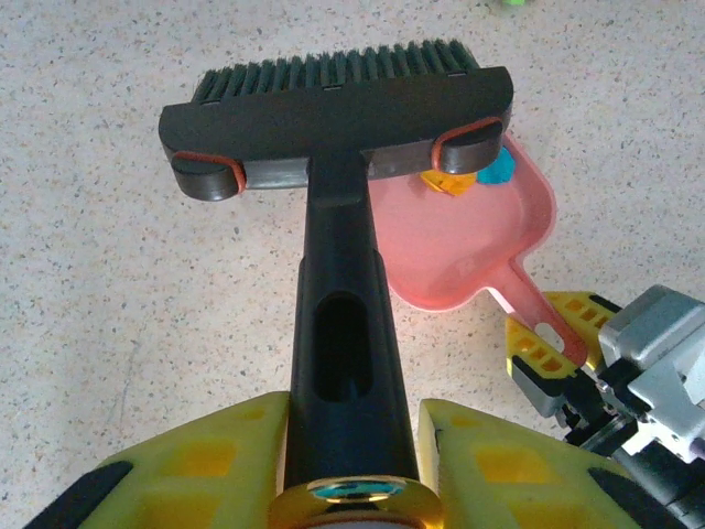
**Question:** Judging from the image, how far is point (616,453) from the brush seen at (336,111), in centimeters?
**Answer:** 24.2 cm or so.

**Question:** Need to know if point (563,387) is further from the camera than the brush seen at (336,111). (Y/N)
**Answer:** Y.

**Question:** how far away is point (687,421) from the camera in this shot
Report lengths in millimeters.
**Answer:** Looks like 179 mm.

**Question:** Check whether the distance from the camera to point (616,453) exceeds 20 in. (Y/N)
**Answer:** N.

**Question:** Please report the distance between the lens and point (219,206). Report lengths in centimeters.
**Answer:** 30.6 cm from the camera.

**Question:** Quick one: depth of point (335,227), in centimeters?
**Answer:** 11.8 cm.

